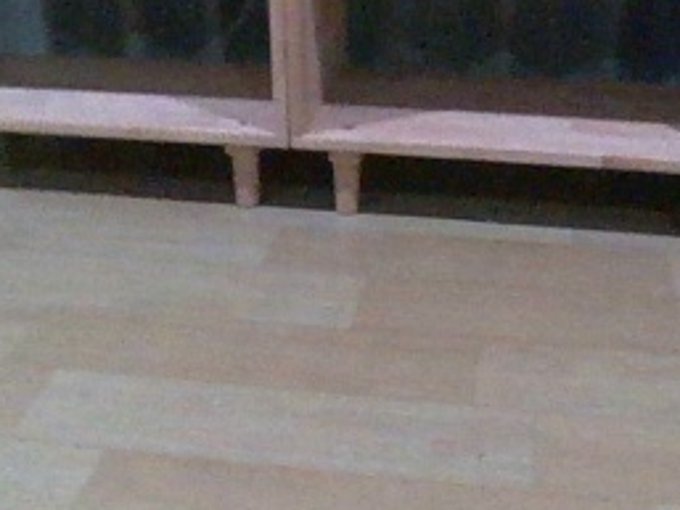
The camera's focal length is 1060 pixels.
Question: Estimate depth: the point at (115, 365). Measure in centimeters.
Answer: 107.3

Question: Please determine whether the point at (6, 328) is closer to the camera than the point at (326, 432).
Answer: No

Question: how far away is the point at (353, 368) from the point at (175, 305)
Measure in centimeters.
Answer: 23.5

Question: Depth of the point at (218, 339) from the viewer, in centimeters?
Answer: 111.9

